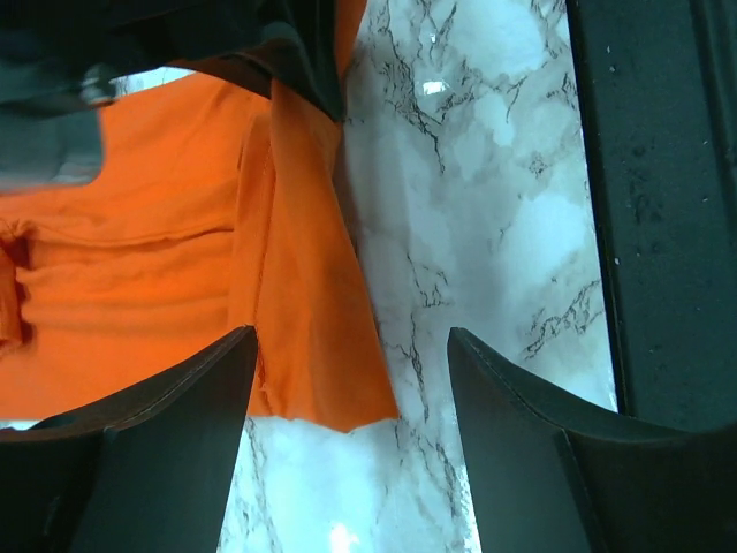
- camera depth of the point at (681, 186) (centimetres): 17.2
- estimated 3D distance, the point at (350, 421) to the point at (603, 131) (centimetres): 15.8
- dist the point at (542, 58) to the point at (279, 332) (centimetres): 16.9
